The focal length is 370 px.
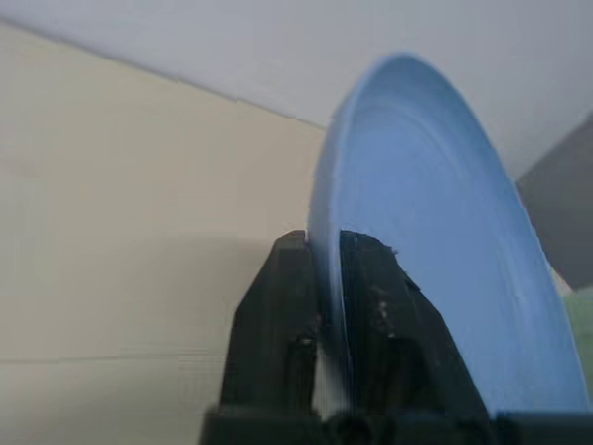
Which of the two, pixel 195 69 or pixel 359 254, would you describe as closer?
pixel 359 254

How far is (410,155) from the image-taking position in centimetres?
17.1

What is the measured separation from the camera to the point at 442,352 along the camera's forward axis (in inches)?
2.45

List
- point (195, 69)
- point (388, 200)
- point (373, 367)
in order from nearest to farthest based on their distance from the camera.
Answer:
point (373, 367), point (388, 200), point (195, 69)

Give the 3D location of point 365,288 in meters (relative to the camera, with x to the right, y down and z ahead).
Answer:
(0.013, 0.012, 0.068)

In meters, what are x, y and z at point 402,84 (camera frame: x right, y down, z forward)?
(0.047, -0.061, 0.158)

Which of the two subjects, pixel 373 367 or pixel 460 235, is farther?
pixel 460 235

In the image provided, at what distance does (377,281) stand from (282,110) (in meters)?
0.466

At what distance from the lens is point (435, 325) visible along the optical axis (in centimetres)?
6.6

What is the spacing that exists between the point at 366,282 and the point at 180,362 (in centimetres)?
20.0

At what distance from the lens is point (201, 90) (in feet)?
1.532

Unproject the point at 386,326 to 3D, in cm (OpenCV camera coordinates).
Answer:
(1.6, 1.8, 6.2)

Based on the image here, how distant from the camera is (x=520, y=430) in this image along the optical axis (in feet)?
0.167

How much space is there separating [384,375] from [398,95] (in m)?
0.130

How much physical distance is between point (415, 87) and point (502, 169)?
97 mm

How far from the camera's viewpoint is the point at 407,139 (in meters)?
0.169

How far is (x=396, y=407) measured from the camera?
63 mm

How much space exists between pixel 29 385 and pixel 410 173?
0.731ft

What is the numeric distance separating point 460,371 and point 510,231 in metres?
0.192

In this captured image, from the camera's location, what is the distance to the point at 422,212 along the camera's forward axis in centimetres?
17.1

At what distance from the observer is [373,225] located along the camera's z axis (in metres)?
0.137

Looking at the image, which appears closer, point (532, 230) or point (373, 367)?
point (373, 367)

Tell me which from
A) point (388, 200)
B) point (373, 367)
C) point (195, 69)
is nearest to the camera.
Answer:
point (373, 367)
